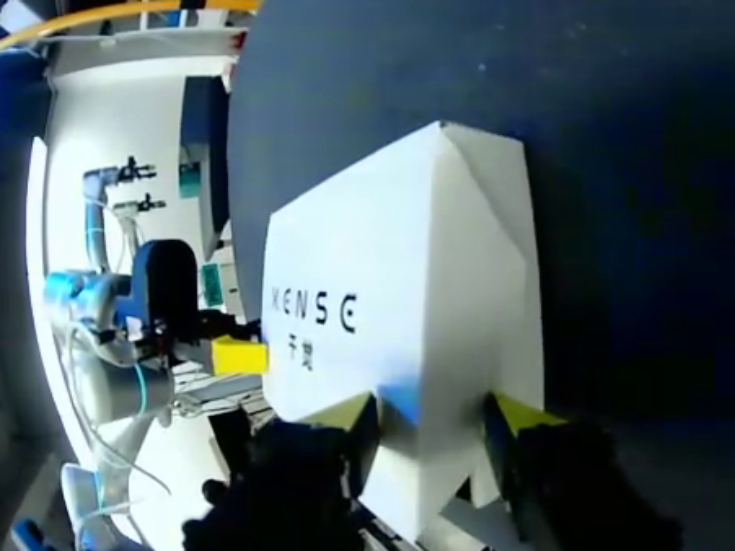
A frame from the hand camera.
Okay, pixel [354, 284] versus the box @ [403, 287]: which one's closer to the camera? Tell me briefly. Weighing pixel [354, 284] against the box @ [403, 287] for camera distance, the nearer is the box @ [403, 287].
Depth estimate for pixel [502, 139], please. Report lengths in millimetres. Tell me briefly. Pixel [502, 139] lies at roughly 102mm from the camera.
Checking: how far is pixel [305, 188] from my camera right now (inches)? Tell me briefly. Pixel [305, 188] sits 12.1in from the camera.
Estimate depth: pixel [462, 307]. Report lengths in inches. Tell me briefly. The depth of pixel [462, 307] is 3.8in.
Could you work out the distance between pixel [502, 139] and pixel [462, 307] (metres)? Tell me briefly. Pixel [502, 139] and pixel [462, 307] sit about 0.058m from each other.
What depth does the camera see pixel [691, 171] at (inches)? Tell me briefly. In camera coordinates, pixel [691, 171] has a depth of 2.4in.
